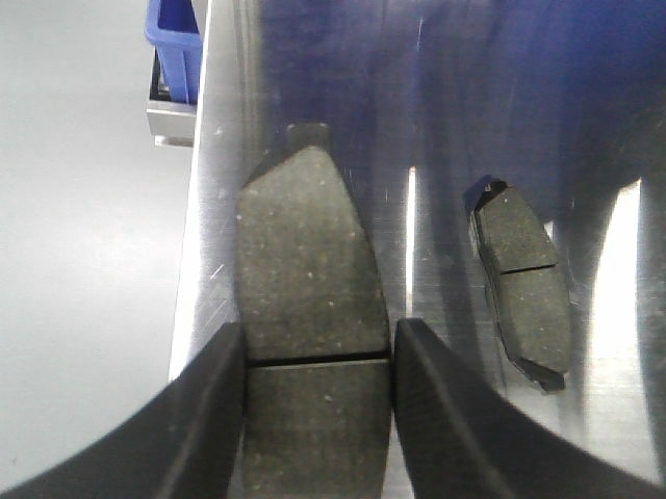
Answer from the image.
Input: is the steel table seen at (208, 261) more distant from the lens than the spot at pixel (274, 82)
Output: no
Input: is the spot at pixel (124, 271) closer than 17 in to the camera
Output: no
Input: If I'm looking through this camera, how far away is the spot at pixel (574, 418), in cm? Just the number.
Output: 26.1
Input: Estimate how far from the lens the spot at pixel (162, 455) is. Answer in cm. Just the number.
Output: 6.8
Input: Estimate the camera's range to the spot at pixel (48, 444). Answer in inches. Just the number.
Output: 37.5
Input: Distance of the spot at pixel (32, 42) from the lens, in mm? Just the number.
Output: 1152
